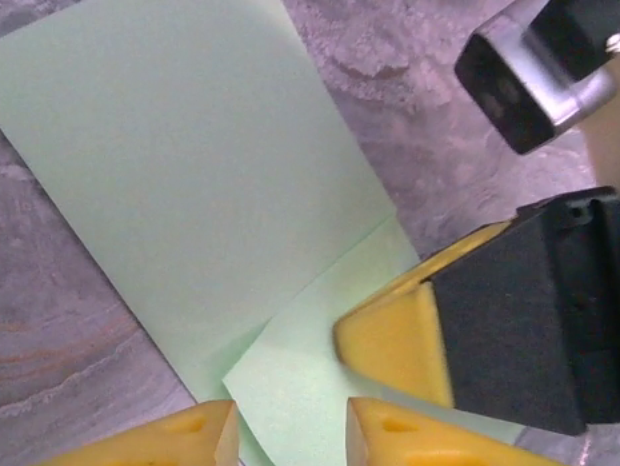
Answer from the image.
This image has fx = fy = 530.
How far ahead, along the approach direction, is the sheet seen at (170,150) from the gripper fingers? 7.5 centimetres
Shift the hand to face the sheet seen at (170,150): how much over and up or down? left by 3.4 centimetres, up by 2.8 centimetres
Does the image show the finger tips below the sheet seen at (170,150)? yes
